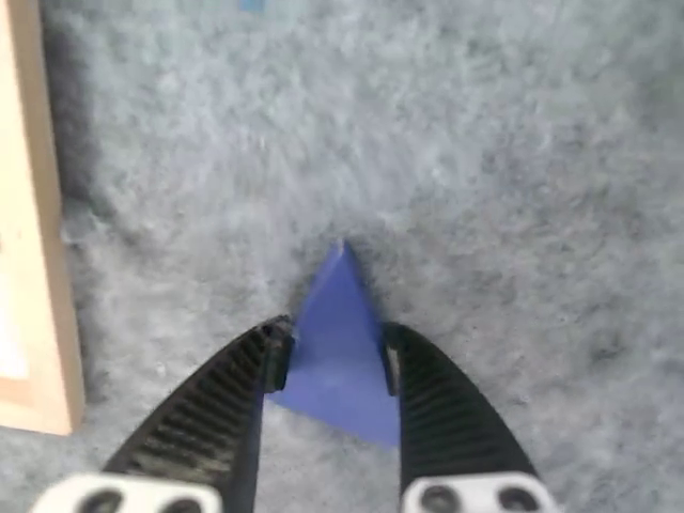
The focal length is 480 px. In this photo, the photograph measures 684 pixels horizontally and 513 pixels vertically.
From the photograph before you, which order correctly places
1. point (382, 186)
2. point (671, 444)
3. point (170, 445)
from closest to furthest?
point (170, 445), point (382, 186), point (671, 444)

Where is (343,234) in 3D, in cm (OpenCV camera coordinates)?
(0.2, -0.4, 11.0)

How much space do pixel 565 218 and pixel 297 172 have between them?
0.193 ft

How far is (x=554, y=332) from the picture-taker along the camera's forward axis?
120 millimetres

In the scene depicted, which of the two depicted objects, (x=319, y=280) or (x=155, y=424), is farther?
(x=319, y=280)

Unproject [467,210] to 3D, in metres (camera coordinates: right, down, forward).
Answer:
(0.028, -0.009, 0.106)

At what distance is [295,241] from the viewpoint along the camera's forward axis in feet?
0.37

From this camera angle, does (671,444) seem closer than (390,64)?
No

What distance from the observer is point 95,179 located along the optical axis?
107 millimetres

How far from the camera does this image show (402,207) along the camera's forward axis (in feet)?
0.35

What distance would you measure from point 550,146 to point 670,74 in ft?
0.08

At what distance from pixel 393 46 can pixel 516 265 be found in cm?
5.6

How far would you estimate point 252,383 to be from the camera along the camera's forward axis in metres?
0.10

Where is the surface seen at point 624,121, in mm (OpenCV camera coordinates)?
(56, -25, 95)

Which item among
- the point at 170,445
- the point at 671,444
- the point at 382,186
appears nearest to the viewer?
the point at 170,445

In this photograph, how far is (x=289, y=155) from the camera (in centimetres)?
10.2

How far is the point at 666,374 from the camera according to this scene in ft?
0.41

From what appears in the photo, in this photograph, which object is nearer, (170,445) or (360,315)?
(170,445)

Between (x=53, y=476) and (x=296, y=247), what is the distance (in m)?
0.12

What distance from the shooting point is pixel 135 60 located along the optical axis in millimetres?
95

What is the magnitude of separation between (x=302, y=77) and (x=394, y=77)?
0.058 feet

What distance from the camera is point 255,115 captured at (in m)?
0.10
